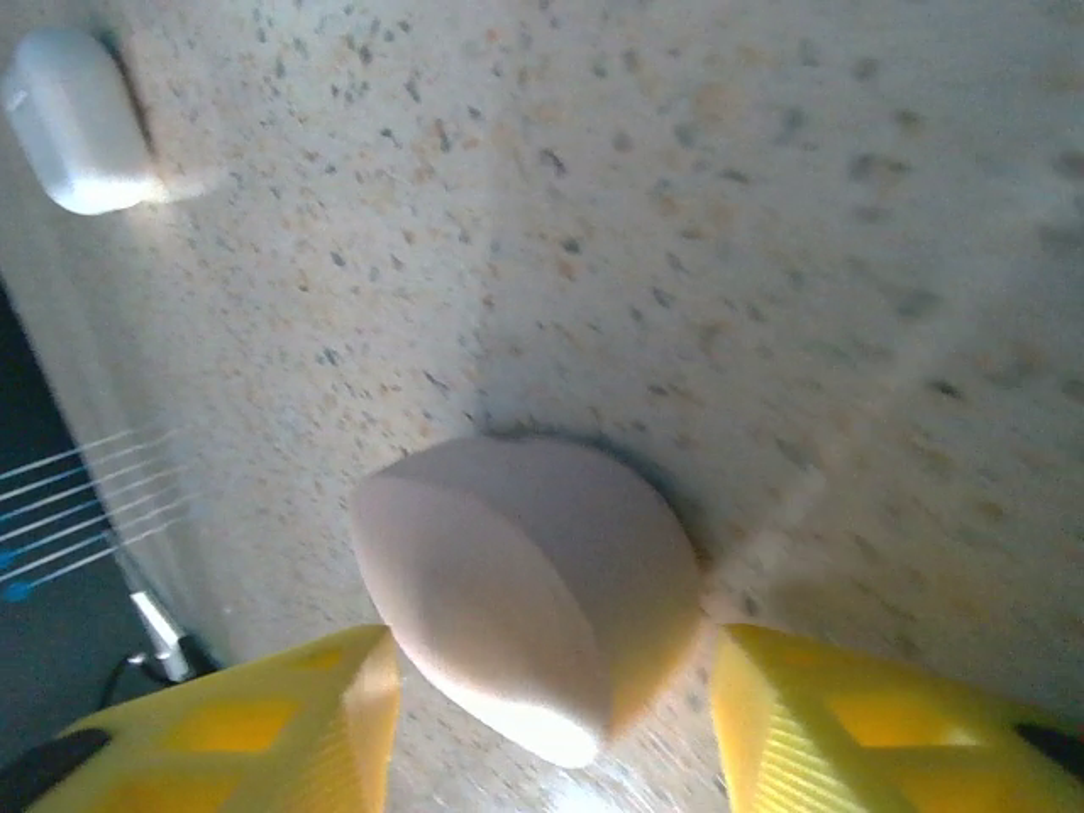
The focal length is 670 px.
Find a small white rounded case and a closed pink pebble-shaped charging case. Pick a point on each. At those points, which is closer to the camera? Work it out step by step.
Small white rounded case: pixel (77, 119), depth: about 16.7 cm
Closed pink pebble-shaped charging case: pixel (527, 593), depth: about 8.0 cm
Compare the depths: 8.0 < 16.7
Closer: closed pink pebble-shaped charging case
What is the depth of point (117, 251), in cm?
24.6
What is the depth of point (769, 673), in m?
0.074
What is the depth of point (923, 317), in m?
0.060
